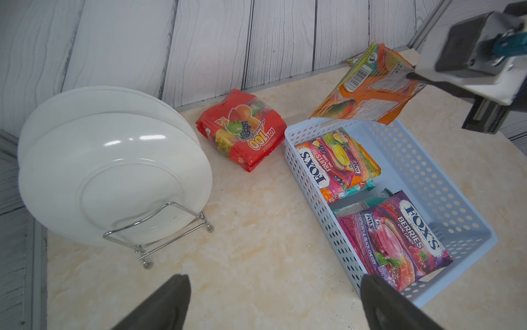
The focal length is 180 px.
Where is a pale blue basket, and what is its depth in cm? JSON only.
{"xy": [412, 173], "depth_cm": 40.2}
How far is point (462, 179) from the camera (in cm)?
45.6
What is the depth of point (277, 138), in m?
0.401
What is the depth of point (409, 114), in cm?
52.9
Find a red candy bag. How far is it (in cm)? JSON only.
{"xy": [242, 126], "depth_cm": 39.1}
